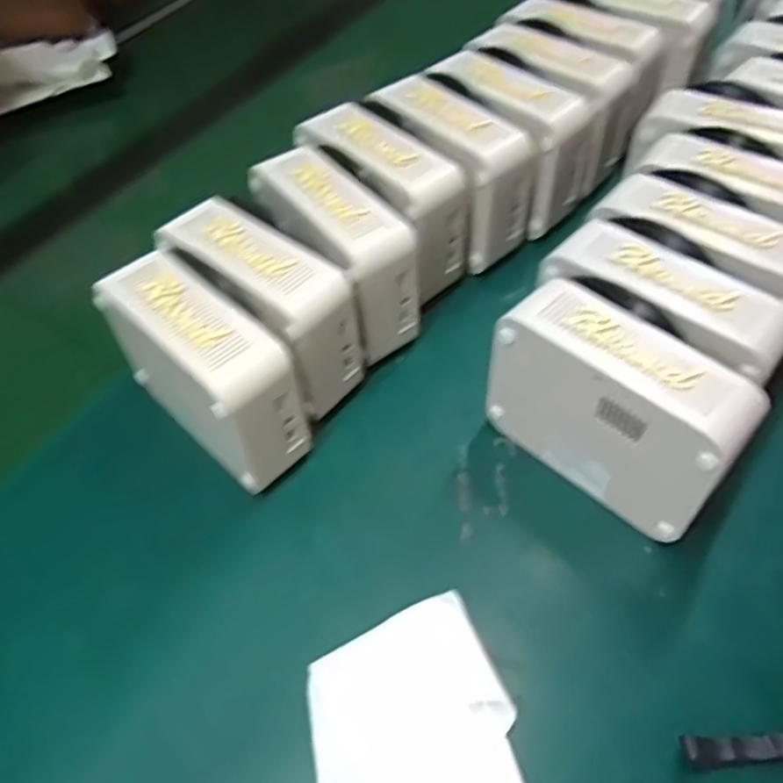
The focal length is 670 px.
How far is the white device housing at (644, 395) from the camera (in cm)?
35.5
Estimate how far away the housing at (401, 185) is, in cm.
47.1
